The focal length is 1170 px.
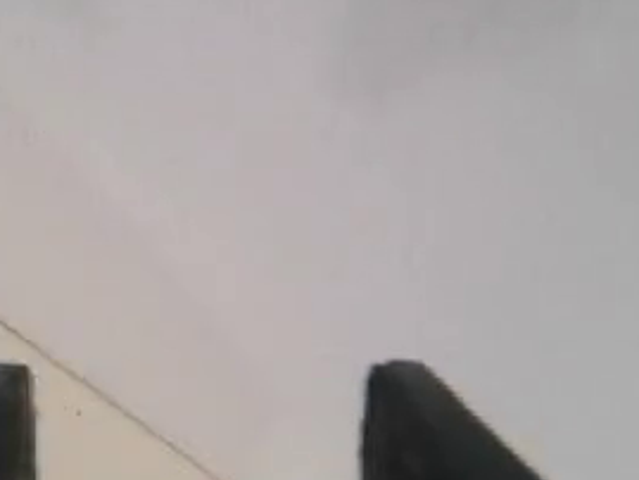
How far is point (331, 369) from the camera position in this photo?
21.7 centimetres

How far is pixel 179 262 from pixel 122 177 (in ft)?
0.078

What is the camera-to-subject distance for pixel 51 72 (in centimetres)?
17.5

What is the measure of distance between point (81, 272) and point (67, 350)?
0.029 meters

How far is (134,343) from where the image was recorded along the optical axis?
228mm

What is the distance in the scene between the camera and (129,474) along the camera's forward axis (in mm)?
251

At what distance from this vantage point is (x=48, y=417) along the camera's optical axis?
241 millimetres

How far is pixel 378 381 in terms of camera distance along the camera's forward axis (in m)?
0.116

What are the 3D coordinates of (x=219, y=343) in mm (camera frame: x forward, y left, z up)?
(220, 19, -19)

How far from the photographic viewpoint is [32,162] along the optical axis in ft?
0.623

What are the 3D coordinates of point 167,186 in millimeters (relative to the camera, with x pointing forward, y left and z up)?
(189, 25, 9)

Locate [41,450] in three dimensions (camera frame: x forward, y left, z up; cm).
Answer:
(23.8, 5.6, -4.2)

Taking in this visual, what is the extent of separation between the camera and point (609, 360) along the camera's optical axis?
0.633 ft

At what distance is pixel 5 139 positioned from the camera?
0.612ft
